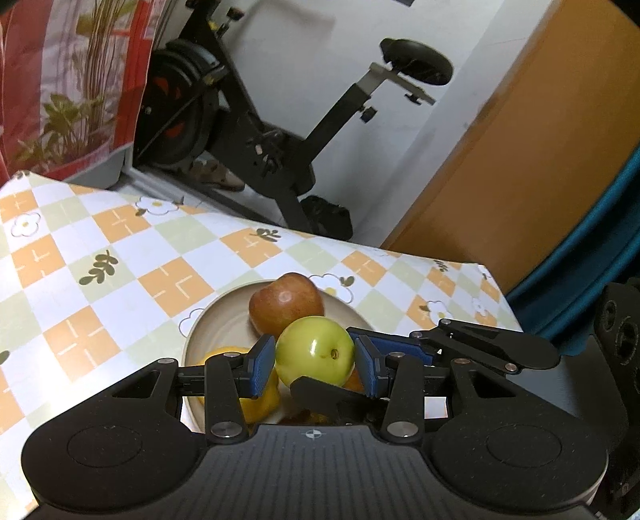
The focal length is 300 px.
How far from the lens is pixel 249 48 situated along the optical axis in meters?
0.896

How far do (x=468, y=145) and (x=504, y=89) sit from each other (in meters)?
0.132

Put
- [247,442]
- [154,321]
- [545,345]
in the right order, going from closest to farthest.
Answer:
[247,442], [545,345], [154,321]

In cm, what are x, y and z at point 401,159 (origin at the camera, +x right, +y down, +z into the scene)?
(33.8, -42.8, 106.3)

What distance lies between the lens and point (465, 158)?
0.463m

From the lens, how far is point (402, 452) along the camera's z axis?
52mm

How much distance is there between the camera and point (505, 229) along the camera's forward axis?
518 mm

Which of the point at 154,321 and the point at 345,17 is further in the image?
the point at 345,17

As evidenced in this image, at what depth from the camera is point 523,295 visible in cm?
59.9

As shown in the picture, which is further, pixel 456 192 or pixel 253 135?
pixel 253 135

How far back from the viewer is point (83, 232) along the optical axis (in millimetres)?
245

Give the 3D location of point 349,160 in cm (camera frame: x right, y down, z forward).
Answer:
(14.1, -43.4, 111.6)

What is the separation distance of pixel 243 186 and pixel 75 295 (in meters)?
1.042

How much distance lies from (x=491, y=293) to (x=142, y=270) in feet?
1.913

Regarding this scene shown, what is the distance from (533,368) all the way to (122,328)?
0.973 feet

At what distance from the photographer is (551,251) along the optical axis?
0.506 meters

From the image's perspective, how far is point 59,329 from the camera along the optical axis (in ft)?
0.585

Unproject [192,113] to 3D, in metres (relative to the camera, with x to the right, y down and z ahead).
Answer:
(-0.398, -0.514, 0.827)

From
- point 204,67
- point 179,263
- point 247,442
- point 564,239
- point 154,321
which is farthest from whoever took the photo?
point 204,67

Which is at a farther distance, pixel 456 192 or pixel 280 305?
pixel 456 192

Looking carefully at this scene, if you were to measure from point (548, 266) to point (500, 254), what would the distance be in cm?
13.1

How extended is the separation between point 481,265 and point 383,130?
0.673 metres

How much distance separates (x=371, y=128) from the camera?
3.330 ft
